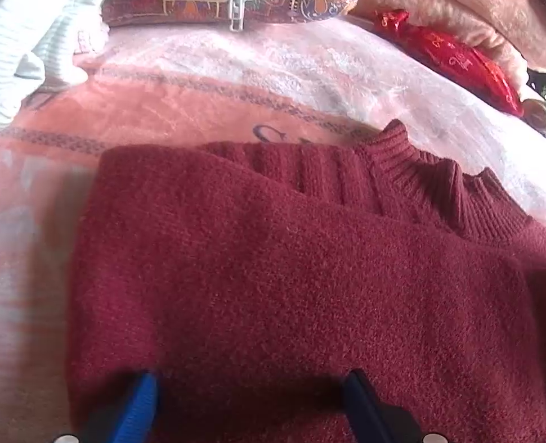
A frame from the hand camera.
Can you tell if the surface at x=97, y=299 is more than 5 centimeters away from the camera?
Yes.
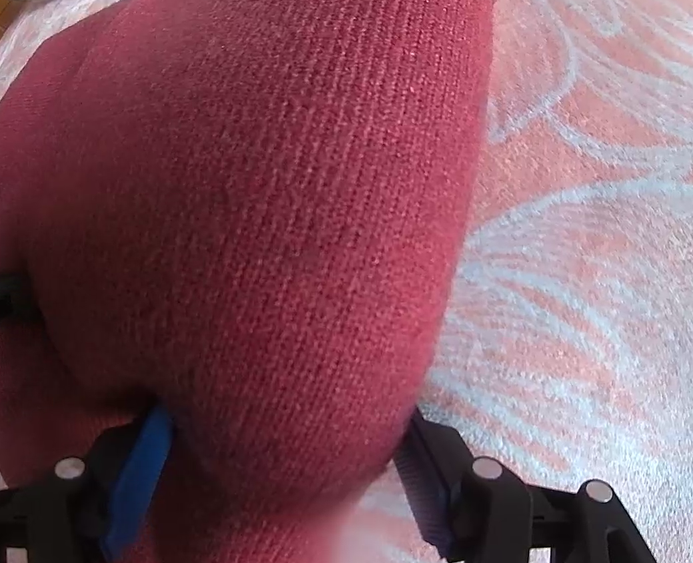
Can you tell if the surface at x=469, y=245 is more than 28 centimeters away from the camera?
No.
